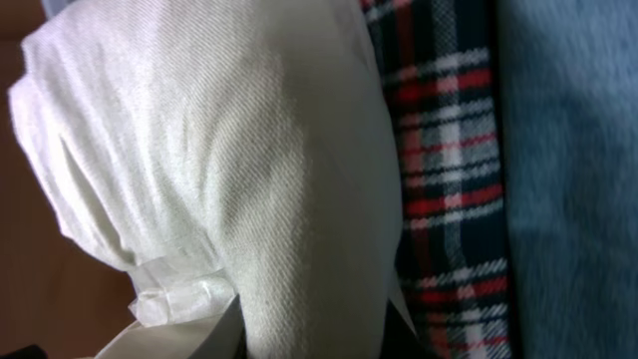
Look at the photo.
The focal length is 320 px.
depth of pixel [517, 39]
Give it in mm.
83mm

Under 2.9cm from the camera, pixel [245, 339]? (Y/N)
N

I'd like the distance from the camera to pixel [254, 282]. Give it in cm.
6.8cm

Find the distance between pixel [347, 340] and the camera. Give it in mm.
64mm

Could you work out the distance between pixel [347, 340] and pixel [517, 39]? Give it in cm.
8.5cm

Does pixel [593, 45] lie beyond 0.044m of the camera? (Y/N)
Y

